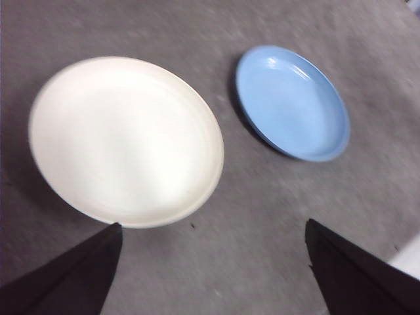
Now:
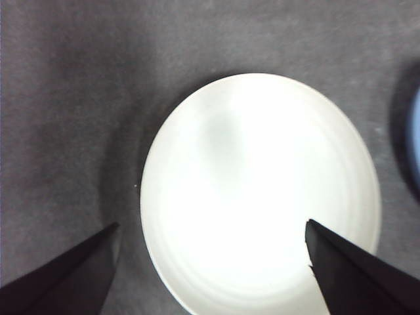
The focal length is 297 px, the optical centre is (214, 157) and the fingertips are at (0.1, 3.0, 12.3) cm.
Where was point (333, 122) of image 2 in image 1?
[182, 90]
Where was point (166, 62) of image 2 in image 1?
[47, 60]
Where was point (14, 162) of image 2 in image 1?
out of view
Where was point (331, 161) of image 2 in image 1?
[186, 116]
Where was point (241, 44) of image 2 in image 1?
[106, 48]
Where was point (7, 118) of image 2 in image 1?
out of view
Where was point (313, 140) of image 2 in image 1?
[170, 103]
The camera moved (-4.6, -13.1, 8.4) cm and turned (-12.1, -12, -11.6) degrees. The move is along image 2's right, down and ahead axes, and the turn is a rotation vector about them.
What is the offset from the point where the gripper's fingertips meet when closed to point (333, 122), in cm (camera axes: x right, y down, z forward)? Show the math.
Same point in image 1: (182, 90)
Lens distortion: small
Without the rotation = (182, 90) rotated by (12.1, 12, 11.6) degrees = (266, 20)
Disparity in y = 20 − 122 = -102 px
Pixels from centre = 20 − 157 = -137 px
Depth = (focal length × move down − pixels from centre × move ahead) / disparity = (297 × (-13.1) − (-137) × 8.4) / (-102) = (-3890.7 − (-1150.8)) / (-102) = -2739.9 / (-102) = 26.9 cm
Right of the camera = (x − centre x) × depth / focal length = (333 − 214) × 26.9 / 297 = 10.8 cm
Down from the camera = (y − centre y) × depth / focal length = (122 − 157) × 26.9 / 297 = -3.2 cm
Offset = (right, down, depth) − fingertips = (10.8, -3.2, 26.9) − (0.1, 3.0, 12.3) = (10.7, -6.2, 14.6) cm
Between the fingers? no
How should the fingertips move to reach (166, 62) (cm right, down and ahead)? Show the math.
Same point in image 1: (47, 60)
Lens distortion: small
Without the rotation = (47, 60) rotated by (12.1, 12, 11.6) degrees = (137, -31)
Disparity in y = -31 − 62 = -93 px
Pixels from centre = -31 − 157 = -188 px
Depth = (focal length × move down − pixels from centre × move ahead) / disparity = (297 × (-13.1) − (-188) × 8.4) / (-93) = (-3890.7 − (-1579.2)) / (-93) = -2311.5 / (-93) = 24.9 cm
Right of the camera = (x − centre x) × depth / focal length = (166 − 214) × 24.9 / 297 = -4.0 cm
Down from the camera = (y − centre y) × depth / focal length = (62 − 157) × 24.9 / 297 = -8.0 cm
Offset = (right, down, depth) − fingertips = (-4.0, -8.0, 24.9) − (0.1, 3.0, 12.3) = (-4.1, -11.0, 12.6) cm
Between the fingers? no
